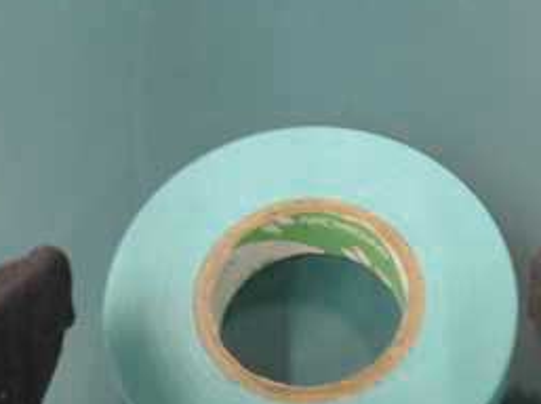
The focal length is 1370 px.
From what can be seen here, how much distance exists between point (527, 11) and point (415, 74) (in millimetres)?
21

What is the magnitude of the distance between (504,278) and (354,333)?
2.3 cm

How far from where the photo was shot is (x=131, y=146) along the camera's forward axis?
0.672ft

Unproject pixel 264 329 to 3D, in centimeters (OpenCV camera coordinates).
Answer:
(-0.1, 1.7, 18.7)

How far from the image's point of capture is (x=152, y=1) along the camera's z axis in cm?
21.9

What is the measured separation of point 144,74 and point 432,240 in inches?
2.32

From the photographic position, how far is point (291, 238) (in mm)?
186

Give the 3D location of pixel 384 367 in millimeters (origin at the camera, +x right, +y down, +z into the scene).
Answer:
(14, 20, 168)

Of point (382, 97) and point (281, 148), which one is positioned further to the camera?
point (382, 97)

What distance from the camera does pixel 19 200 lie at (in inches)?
7.93

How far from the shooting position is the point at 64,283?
0.154m

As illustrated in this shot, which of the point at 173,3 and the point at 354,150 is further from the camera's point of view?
the point at 173,3

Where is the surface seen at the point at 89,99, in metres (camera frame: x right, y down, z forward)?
(-0.028, -0.016, 0.210)

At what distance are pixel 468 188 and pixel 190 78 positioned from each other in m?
0.052

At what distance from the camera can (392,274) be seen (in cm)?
18.0

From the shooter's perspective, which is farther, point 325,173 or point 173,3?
point 173,3

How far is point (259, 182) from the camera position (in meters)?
0.183

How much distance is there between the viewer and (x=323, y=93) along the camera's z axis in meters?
0.207

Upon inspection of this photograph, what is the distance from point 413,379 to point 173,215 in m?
0.039

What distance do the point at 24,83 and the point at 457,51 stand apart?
0.220 feet

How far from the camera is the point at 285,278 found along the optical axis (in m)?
0.191
